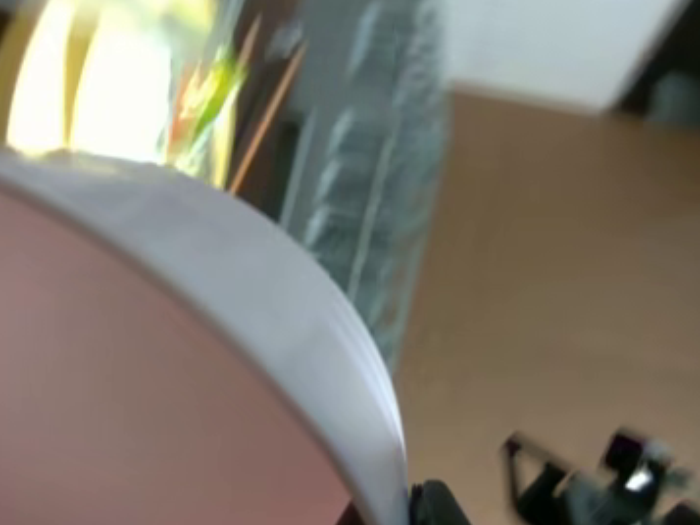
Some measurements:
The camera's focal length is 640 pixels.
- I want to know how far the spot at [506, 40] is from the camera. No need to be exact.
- About 91 centimeters.
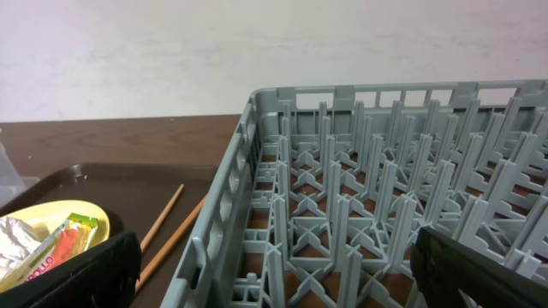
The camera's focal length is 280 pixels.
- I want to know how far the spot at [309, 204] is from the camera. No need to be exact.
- About 33 centimeters.
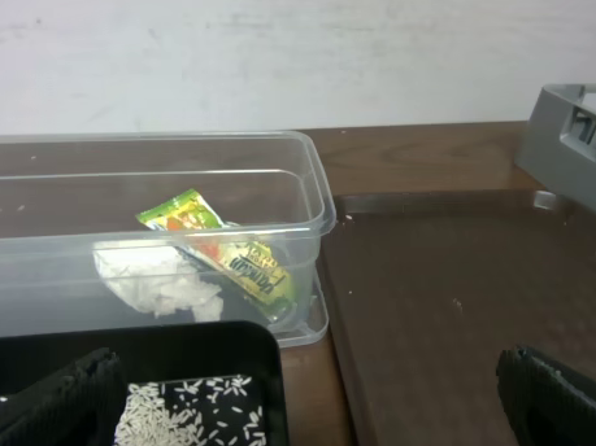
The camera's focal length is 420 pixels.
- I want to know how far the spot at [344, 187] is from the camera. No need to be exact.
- About 48 centimeters.
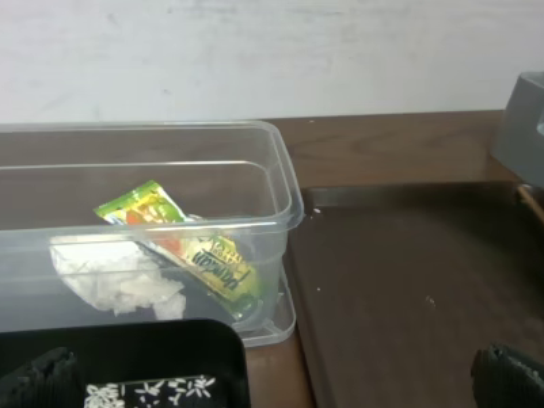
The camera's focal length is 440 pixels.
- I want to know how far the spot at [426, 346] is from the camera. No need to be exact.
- About 29 centimeters.
